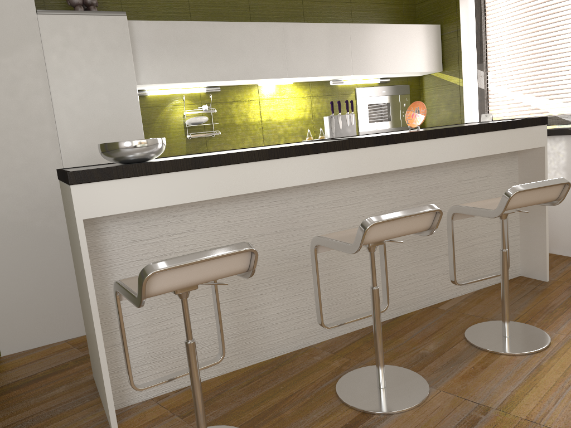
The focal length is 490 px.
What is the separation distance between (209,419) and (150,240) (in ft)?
2.78

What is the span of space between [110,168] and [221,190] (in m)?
0.49

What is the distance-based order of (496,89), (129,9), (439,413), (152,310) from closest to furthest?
(439,413), (152,310), (129,9), (496,89)

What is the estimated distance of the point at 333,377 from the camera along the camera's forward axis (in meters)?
2.42

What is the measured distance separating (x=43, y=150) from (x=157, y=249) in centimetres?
131

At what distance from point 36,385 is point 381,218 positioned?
2073 mm

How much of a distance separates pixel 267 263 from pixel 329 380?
2.19 feet

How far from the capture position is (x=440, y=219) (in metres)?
2.03

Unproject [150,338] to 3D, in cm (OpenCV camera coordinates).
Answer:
(-64, 60, 237)

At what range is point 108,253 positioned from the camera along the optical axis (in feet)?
7.33

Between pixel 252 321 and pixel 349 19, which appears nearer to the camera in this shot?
pixel 252 321

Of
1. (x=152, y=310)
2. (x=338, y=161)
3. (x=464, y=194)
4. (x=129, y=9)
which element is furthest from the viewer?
(x=129, y=9)

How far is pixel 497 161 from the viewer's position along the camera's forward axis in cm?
338

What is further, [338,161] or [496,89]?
[496,89]

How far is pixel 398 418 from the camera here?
2032mm

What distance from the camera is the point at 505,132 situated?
3094 mm

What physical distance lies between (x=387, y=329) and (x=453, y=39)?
302cm

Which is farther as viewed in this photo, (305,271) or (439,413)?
(305,271)

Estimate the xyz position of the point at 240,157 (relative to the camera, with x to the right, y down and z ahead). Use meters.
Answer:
(-0.21, -0.26, 2.27)

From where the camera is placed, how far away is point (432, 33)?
15.3 ft

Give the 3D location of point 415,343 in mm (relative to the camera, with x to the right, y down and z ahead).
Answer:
(711, 705, 2701)

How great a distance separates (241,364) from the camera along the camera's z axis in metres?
2.61

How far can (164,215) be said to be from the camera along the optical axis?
234 cm
